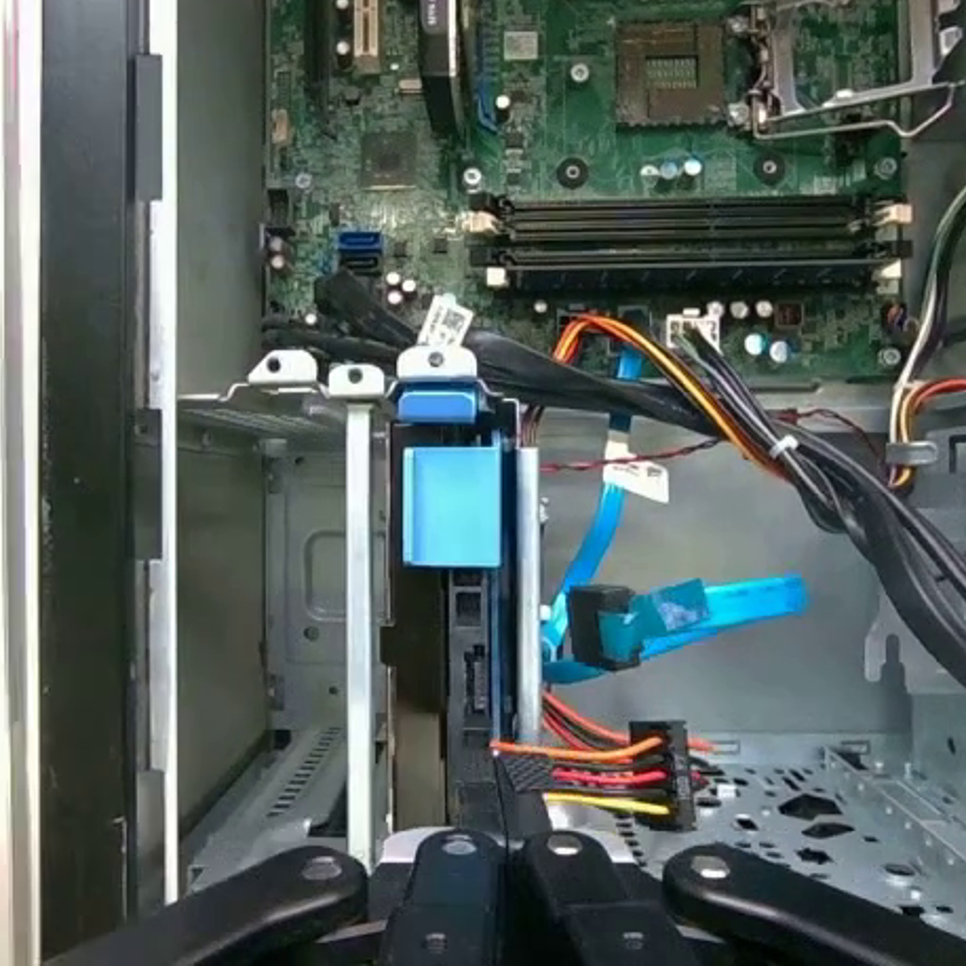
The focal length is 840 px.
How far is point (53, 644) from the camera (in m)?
0.17
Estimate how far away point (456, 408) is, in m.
0.18
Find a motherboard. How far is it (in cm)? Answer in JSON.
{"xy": [515, 133], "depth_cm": 32.2}
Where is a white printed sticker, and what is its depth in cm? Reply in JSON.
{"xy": [443, 327], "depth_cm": 25.4}
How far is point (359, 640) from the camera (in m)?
0.19
